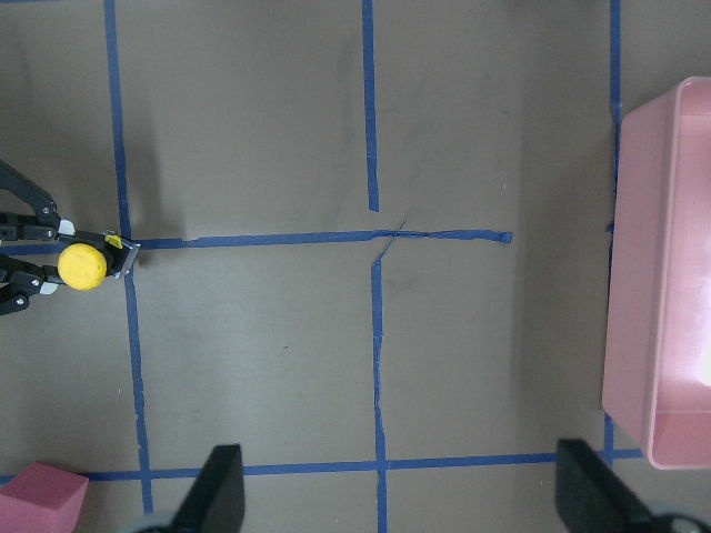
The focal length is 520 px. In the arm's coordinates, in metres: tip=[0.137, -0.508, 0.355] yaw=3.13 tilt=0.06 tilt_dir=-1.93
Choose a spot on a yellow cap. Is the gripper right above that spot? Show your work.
Yellow cap: at (82, 263)
Spot straight below the gripper: (365, 310)
Error right in the picture ≈ -0.230 m
Error up in the picture ≈ 0.056 m
Picture right, in the arm's axes = (cos(yaw), sin(yaw)) = (cos(3.13), sin(3.13)) = (-1.000, 0.012)
Picture up, in the arm's axes = (-sin(yaw), cos(yaw)) = (-0.012, -1.000)
Move = error right * picture right + error up * picture up = -0.230 * (-1.000, 0.012) + 0.056 * (-0.012, -1.000) = (0.229, -0.059) m
Target = tip + move = (0.137, -0.508) + (0.229, -0.059) = (0.366, -0.567) m
Length of the move = sqrt(0.229^2 + (-0.059)^2) = 0.236 m
Lined up (within 0.02 m)? 0.236 >= 0.02, so no
